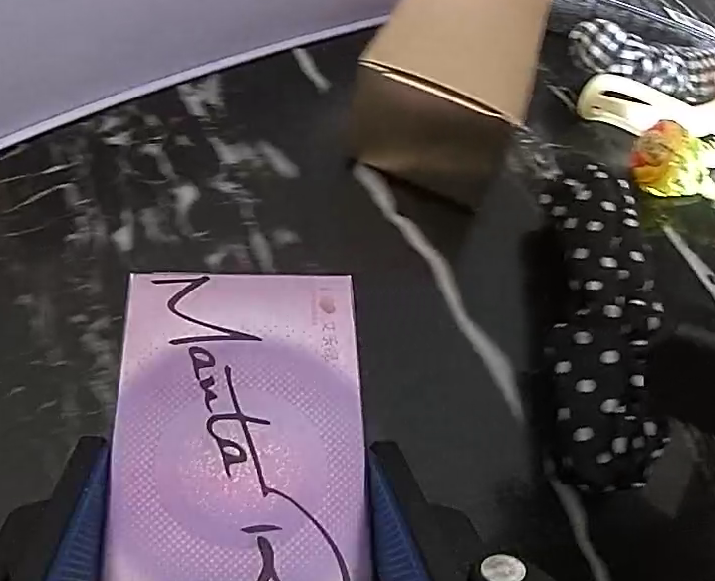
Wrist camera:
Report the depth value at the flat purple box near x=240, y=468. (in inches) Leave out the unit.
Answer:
4.3
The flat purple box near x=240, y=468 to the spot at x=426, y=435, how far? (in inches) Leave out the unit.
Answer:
1.9
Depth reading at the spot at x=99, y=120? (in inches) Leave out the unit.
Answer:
6.9
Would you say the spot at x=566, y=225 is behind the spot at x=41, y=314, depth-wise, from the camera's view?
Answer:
yep
